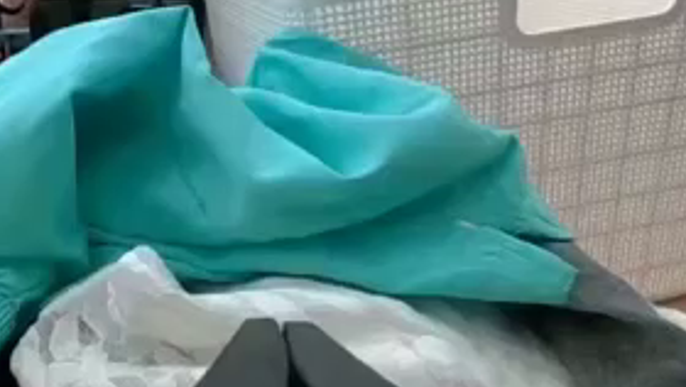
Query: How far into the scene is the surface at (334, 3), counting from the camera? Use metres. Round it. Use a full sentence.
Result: Along the camera's viewing axis, the surface at (334, 3) is 0.36m out.
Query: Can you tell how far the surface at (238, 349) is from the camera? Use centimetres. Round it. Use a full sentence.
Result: The surface at (238, 349) lies at roughly 9cm from the camera.
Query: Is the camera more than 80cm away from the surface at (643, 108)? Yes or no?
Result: no
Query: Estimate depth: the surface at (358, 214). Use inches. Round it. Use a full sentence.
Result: Looking through the camera, the surface at (358, 214) is about 11in away.
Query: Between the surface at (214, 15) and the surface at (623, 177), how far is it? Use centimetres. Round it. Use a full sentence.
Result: In the real scene, the surface at (623, 177) and the surface at (214, 15) are separated by 27cm, point to point.
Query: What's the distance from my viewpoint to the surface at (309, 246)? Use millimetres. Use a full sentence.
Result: In camera coordinates, the surface at (309, 246) has a depth of 275mm.
